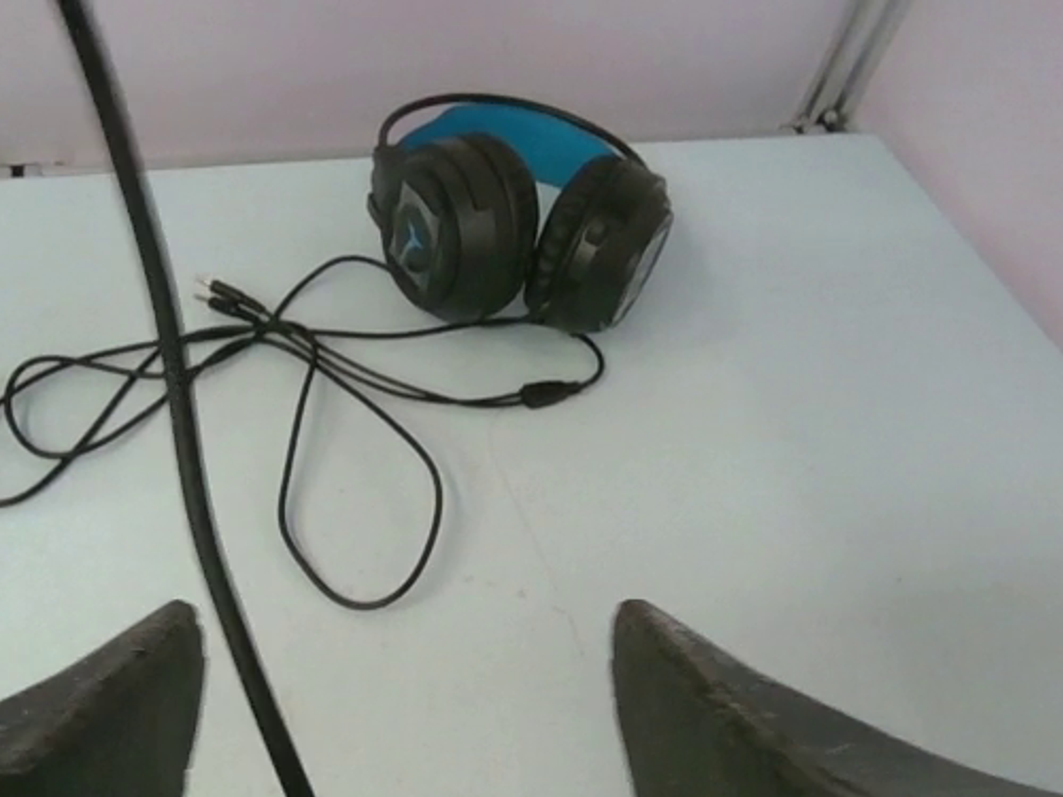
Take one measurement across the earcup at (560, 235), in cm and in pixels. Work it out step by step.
Real size ≈ 8.7 cm
Edges: (525, 297), (606, 155)
Size in the image = √((606 - 525)² + (297 - 155)²) = 163 px
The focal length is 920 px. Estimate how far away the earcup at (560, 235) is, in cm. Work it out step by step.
Depth = focal length × real size / size in the image = 920 × 8.7 / 163 = 49.1 cm
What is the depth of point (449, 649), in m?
0.43
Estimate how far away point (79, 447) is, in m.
0.47
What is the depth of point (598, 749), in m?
0.41
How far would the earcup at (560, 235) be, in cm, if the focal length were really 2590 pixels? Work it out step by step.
Depth = focal length × real size / size in the image = 2590 × 8.7 / 163 = 138.2 cm
